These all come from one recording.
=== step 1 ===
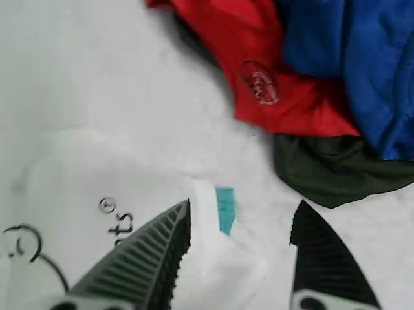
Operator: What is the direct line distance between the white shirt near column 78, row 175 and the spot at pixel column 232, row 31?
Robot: 7.4 inches
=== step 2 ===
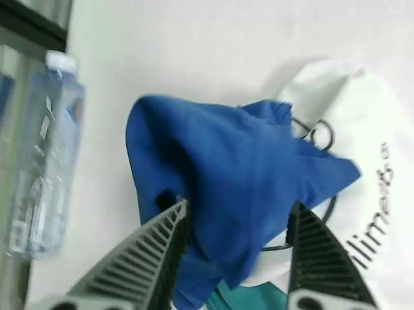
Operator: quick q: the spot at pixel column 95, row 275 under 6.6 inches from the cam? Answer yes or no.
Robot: yes
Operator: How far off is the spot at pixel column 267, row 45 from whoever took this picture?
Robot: 11.7 inches
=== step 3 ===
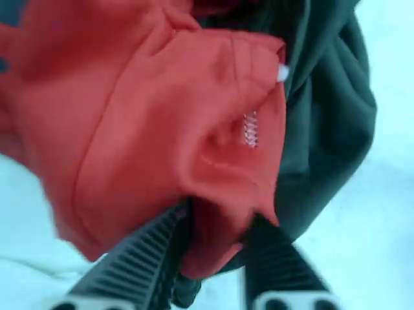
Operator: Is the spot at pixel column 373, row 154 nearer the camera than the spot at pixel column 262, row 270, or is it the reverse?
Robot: the spot at pixel column 262, row 270
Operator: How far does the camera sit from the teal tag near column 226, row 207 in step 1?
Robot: 9.4 inches
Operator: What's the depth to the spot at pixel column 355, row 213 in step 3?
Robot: 7.6 inches
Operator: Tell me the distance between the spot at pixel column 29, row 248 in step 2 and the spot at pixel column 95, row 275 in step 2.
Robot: 11.8 inches
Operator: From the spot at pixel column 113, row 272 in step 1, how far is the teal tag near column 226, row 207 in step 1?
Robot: 6.3 inches
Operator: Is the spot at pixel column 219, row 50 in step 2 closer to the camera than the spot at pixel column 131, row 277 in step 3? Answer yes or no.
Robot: no
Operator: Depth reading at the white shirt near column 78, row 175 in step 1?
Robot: 10.7 inches
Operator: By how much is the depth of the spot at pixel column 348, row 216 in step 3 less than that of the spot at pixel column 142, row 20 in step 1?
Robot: 2.0 inches
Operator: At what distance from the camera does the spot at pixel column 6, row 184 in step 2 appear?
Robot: 16.2 inches
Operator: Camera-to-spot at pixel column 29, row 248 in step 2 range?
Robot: 12.7 inches
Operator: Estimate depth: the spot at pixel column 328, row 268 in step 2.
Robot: 3.4 inches
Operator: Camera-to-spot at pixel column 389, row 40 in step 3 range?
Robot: 6.0 inches
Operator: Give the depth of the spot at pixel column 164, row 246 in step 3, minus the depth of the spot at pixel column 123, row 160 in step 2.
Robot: -10.0 inches
